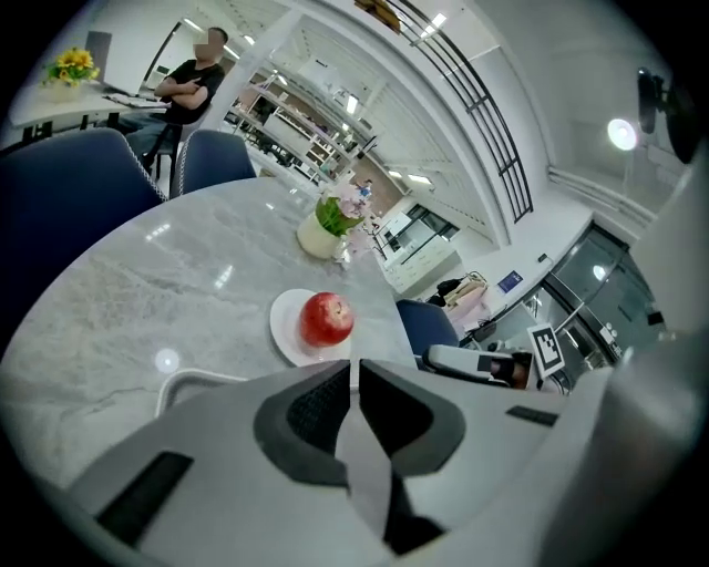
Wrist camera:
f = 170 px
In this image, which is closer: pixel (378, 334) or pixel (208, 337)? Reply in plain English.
Pixel (208, 337) sits closer.
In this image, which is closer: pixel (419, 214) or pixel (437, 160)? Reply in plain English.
Pixel (437, 160) sits closer.
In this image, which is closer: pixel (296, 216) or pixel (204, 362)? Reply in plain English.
Pixel (204, 362) sits closer.
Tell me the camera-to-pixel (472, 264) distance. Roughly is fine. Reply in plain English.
Maybe 134 in.
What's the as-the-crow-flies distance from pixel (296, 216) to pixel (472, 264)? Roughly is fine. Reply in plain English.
Best guess: 162 in.
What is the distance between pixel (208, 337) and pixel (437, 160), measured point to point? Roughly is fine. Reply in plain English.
I'd say 172 in.
